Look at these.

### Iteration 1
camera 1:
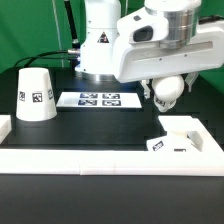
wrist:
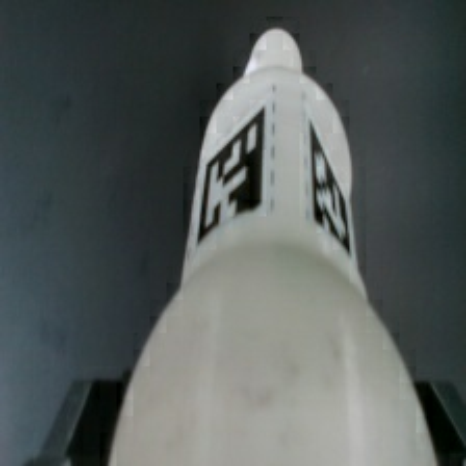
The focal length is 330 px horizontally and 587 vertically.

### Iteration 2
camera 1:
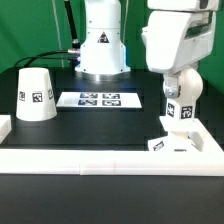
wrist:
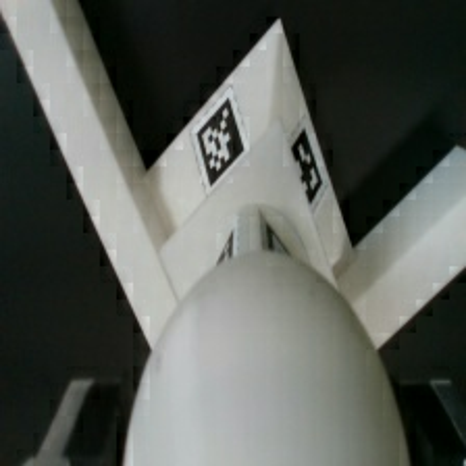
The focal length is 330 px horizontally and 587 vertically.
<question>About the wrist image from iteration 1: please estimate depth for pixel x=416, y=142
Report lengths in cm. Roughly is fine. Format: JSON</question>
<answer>{"estimate_cm": 17}</answer>
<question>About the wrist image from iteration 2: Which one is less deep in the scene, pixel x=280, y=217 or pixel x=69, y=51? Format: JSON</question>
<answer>{"estimate": "pixel x=280, y=217"}</answer>
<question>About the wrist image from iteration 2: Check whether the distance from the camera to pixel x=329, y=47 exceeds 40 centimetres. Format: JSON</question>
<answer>{"estimate": false}</answer>
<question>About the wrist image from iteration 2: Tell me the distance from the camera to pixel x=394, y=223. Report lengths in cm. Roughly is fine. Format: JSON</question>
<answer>{"estimate_cm": 18}</answer>
